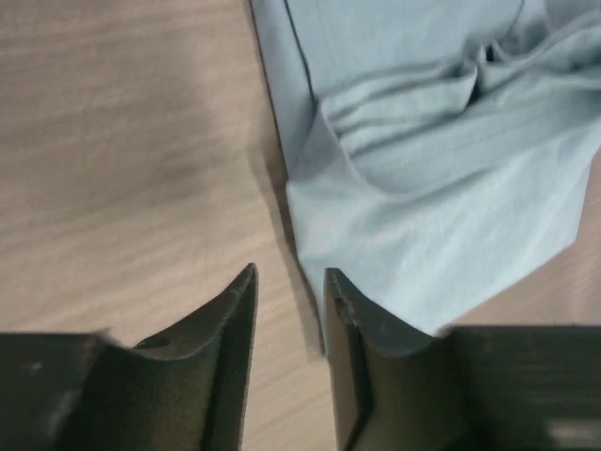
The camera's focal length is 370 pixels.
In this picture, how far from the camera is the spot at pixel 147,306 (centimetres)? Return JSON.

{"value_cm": 19.2}

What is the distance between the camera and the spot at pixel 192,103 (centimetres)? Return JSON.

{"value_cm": 16.8}

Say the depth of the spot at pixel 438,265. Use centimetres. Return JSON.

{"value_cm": 25.0}

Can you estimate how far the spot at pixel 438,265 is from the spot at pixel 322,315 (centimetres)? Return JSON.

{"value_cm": 8.6}

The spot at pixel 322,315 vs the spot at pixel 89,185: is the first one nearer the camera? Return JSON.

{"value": false}

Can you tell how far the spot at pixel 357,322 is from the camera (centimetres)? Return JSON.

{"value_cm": 8.9}

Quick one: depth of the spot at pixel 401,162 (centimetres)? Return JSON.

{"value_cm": 20.4}

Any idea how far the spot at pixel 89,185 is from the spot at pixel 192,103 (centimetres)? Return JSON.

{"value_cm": 5.8}

